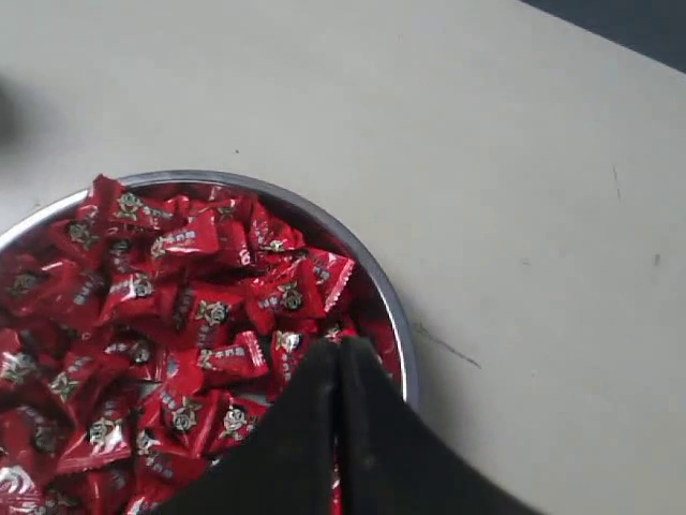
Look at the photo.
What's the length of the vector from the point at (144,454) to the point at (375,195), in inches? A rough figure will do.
about 8 inches
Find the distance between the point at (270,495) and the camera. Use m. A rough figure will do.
about 0.06 metres
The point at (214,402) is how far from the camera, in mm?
about 253 millimetres
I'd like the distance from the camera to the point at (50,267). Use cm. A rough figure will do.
about 28 centimetres
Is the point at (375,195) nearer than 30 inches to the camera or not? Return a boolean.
true
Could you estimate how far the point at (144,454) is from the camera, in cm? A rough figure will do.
about 24 centimetres
